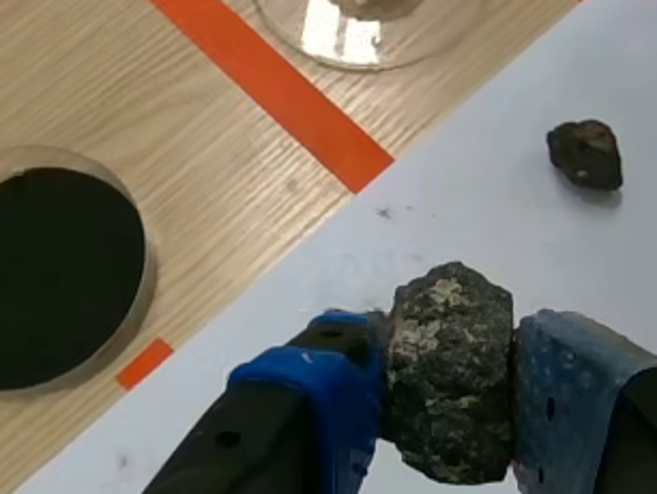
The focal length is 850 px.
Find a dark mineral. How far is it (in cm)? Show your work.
Location: (449, 430)
Edge pixels: (448, 265), (448, 482)
Span in pixels = 482 − 265 = 217 px
True span ≈ 3.7 cm
Distance from the camera = focal length × true span ÷ span in pixels = 850 × 3.7 ÷ 217 = 14.5 cm
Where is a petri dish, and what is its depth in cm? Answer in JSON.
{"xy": [308, 7], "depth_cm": 32.0}
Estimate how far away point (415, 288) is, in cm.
14.6
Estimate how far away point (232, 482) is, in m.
0.09
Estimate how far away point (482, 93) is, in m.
0.31
